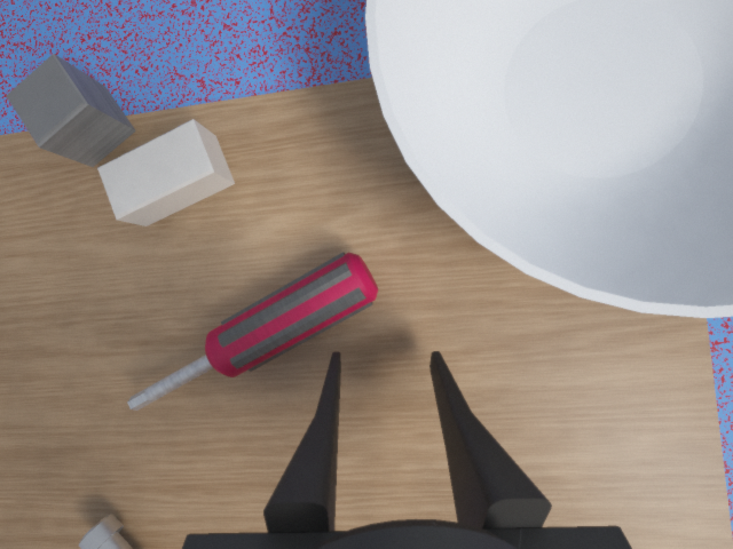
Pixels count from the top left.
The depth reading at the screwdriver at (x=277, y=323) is 147 mm.
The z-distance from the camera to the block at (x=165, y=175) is 159 mm.
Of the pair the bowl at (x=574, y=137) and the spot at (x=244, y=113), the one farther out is the spot at (x=244, y=113).
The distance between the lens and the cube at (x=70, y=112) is 155 mm.
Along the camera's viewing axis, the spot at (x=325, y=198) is 170 mm out.
